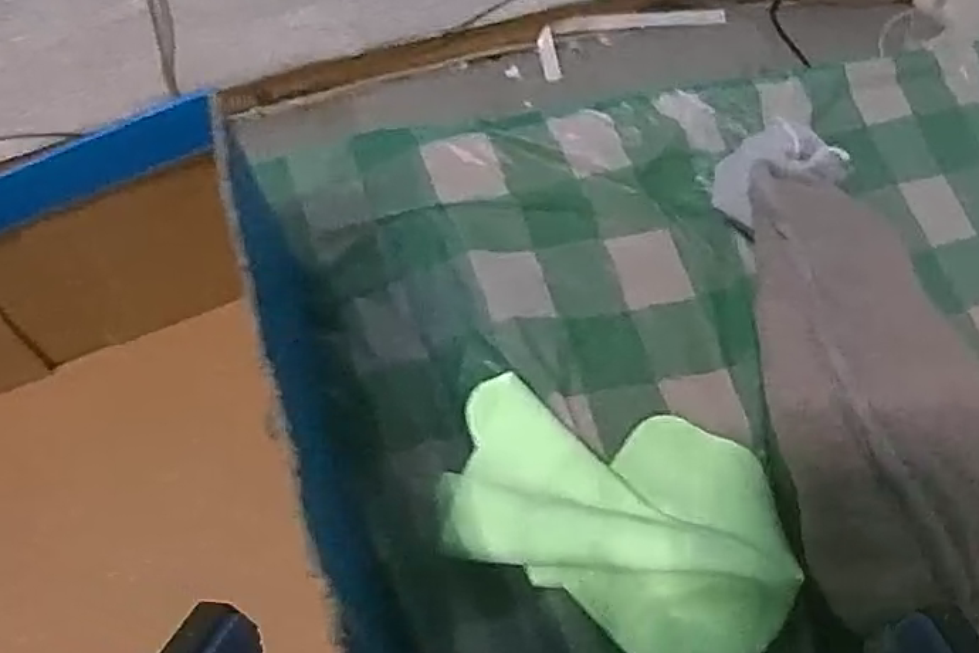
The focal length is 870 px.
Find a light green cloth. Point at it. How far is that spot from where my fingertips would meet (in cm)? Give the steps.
Where the fingertips would meet: at (572, 596), depth ≈ 13.1 cm
Light green cloth: at (668, 550), depth ≈ 27.3 cm
Forward = object depth − fingertip depth = 27.3 − 13.1 = 14.2 cm
Right of the fingertips ≈ 3.1 cm
Down from the fingertips ≈ 2.3 cm
Straight-line distance = √(forward² + right² + down²) = √(14.2² + 3.1² + 2.3²) = 14.7 cm
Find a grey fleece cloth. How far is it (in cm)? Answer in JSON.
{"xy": [905, 466], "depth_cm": 26.6}
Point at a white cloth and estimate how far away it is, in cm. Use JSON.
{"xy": [779, 145], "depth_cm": 33.0}
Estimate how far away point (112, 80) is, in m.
0.822
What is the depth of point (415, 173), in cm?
36.3
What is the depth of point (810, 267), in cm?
28.4
